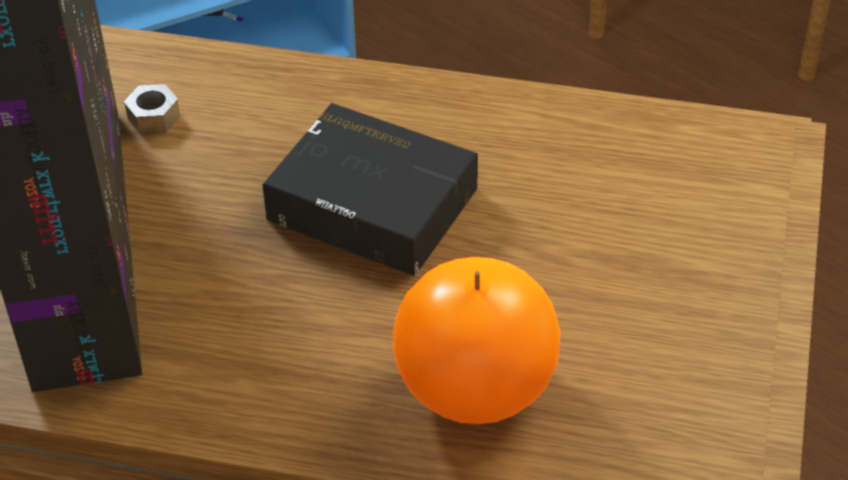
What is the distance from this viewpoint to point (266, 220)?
0.85 m

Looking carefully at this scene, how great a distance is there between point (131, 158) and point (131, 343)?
15.7 centimetres

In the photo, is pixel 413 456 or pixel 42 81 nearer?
pixel 42 81

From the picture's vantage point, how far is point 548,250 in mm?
836

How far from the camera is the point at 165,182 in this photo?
0.88 metres

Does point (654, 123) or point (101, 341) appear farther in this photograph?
point (654, 123)

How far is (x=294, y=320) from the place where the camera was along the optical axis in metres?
0.81

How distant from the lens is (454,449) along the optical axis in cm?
75.0

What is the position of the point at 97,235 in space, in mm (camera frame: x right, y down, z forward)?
(-143, -2, 710)

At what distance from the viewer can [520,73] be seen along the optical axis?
285.8 cm

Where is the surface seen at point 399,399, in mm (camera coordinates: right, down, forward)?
(-12, 76, 771)

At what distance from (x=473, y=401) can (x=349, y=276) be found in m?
0.13

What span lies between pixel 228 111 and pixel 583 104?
0.20 meters

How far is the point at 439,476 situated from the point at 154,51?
0.35 metres

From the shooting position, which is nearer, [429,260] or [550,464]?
[550,464]

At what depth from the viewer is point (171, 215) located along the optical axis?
858 mm

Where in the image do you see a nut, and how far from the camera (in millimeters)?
(152, 101), 913 millimeters

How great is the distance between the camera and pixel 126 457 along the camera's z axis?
0.76 m
